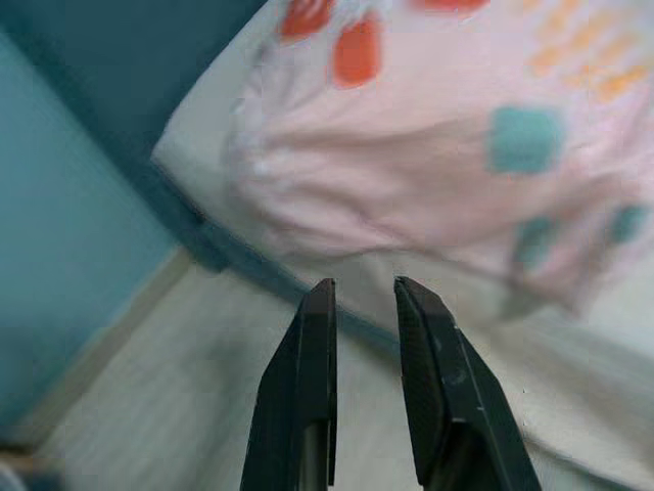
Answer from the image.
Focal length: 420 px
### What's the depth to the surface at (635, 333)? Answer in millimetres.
349

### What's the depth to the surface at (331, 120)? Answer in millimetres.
335

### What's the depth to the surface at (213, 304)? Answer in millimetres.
861

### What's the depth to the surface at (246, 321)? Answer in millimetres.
842

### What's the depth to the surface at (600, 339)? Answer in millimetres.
350

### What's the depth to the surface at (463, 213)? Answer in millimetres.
340

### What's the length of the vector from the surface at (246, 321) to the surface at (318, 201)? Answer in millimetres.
531

